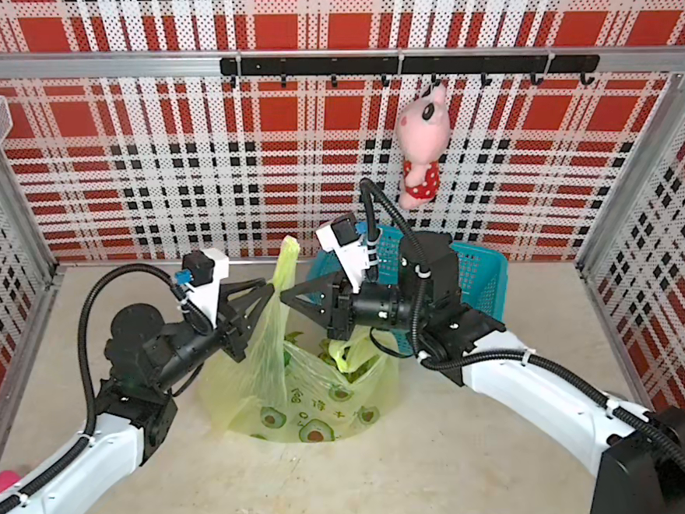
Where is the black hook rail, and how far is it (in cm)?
(333, 66), 89.7 cm
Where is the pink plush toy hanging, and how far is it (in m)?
(423, 119), 0.920 m
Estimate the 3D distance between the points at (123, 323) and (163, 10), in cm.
53.1
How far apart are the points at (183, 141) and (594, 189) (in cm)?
80.9
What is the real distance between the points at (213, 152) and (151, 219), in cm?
22.8
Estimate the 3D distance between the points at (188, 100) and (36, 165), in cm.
33.4
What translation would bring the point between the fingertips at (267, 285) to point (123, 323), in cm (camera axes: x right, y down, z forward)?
-15.0, 5.0, -14.0
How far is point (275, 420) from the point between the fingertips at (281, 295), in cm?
22.8
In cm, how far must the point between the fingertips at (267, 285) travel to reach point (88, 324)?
23.0
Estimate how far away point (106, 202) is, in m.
1.16
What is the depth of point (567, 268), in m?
1.26
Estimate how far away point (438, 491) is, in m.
0.92
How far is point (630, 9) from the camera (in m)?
0.87
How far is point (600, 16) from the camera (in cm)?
87.4
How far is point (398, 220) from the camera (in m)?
0.58
